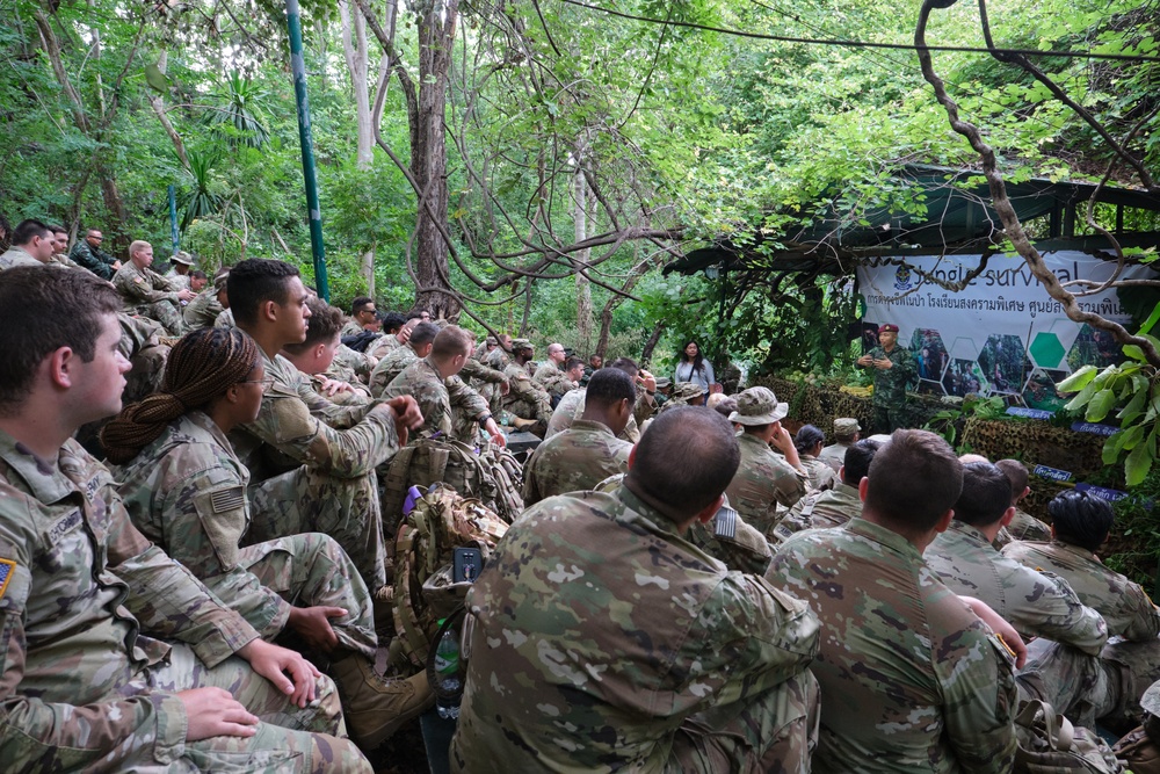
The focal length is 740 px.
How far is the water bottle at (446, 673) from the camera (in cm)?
264.5
